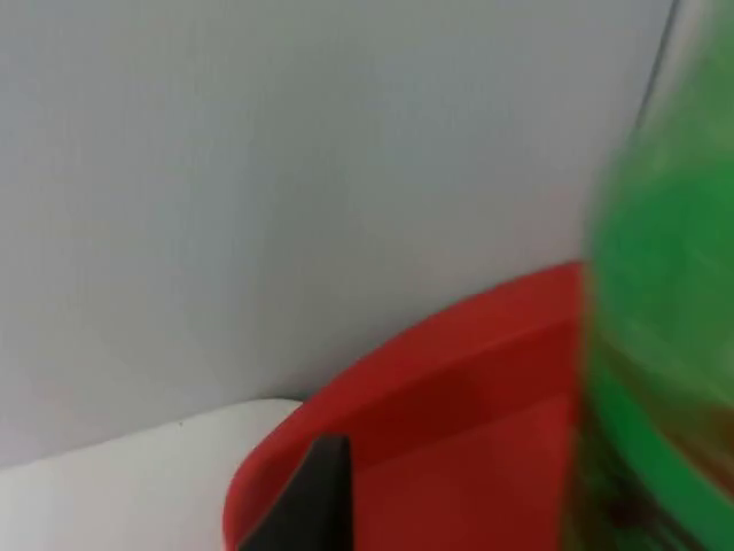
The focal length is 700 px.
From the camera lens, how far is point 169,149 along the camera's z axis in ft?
0.446

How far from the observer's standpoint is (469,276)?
206 millimetres

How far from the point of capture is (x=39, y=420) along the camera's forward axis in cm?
19.1

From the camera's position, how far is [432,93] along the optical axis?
14.6 cm

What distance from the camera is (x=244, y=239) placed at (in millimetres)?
161

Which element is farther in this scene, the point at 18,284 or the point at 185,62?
the point at 18,284

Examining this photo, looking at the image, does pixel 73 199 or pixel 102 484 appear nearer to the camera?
pixel 73 199

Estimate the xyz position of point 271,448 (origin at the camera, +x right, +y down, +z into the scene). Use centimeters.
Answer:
(-3.0, 4.8, 21.4)

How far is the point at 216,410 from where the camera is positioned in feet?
0.722

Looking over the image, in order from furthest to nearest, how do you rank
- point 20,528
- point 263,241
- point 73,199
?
point 20,528 > point 263,241 > point 73,199

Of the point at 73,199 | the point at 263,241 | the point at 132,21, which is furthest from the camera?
the point at 263,241

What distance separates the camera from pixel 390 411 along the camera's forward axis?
0.219 m

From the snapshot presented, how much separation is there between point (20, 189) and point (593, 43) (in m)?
0.119

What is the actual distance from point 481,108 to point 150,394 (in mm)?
119

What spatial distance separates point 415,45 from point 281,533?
0.094m

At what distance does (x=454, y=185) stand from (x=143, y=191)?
0.234 ft

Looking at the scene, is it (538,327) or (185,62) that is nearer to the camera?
(185,62)

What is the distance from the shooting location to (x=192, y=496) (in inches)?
8.71

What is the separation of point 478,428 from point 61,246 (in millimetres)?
141

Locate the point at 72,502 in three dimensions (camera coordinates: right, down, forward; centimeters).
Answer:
(-9.3, 6.6, 22.0)

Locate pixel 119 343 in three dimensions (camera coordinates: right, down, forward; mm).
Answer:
(-63, 14, 176)

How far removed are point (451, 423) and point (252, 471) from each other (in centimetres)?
6.4

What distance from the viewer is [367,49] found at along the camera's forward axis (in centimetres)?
13.3
